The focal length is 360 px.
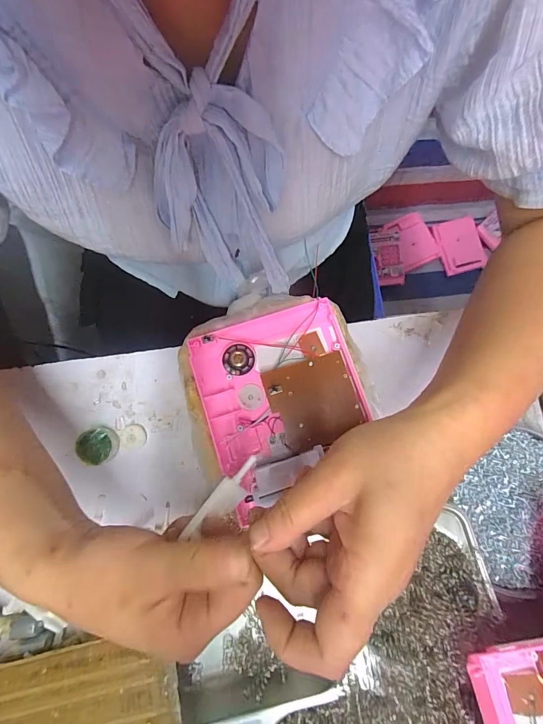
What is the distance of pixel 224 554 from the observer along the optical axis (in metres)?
0.165

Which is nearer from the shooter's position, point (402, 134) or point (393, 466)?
point (393, 466)

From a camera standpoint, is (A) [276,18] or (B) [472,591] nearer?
(A) [276,18]

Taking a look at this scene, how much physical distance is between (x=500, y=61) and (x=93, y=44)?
7.68 inches

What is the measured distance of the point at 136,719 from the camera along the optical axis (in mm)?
257

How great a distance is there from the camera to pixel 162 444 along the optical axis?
339 mm

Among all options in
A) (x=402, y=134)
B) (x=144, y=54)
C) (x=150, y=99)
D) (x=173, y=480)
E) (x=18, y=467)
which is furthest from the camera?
(x=173, y=480)

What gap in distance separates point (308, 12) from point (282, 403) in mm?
244

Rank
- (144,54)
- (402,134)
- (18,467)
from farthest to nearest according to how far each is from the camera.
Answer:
(402,134) > (18,467) > (144,54)

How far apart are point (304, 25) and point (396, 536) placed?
9.38 inches

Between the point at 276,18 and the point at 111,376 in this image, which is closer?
the point at 276,18

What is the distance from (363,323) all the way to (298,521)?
0.233 m

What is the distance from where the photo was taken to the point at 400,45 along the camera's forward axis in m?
0.190

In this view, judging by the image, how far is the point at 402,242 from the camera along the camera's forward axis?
3.514 feet

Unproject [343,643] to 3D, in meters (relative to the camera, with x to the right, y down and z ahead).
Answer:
(0.029, 0.116, 0.149)

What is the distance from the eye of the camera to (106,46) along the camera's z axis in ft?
0.534

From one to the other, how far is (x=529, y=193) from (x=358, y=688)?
0.364 metres

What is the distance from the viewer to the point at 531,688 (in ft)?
0.756

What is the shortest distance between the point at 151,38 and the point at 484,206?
1218mm

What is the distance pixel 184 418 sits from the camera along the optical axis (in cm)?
34.5

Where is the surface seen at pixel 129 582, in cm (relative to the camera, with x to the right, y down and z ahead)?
(-6.9, 10.7, 17.5)

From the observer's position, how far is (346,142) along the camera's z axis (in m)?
0.229

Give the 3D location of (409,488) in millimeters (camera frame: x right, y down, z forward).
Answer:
(64, 59, 168)
